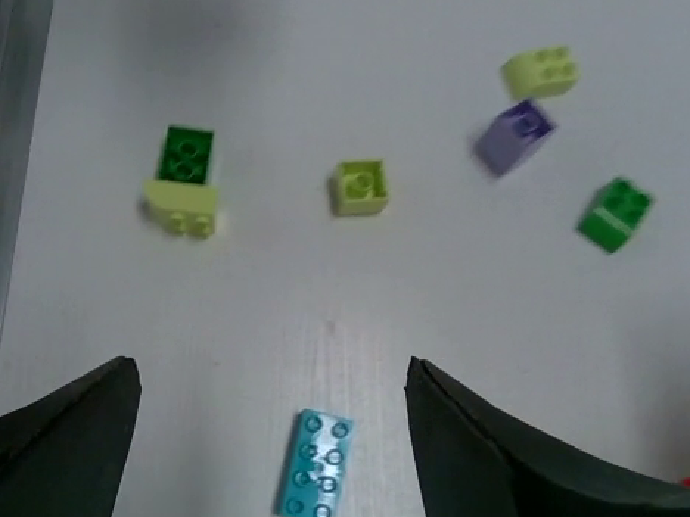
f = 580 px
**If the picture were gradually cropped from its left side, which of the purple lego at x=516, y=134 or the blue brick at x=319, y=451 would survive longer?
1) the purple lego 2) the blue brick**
1)

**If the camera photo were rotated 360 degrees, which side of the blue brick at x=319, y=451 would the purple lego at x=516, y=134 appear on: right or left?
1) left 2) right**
2)

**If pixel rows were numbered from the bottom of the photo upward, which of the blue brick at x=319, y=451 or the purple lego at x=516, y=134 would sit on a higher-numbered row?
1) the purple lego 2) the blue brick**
1)

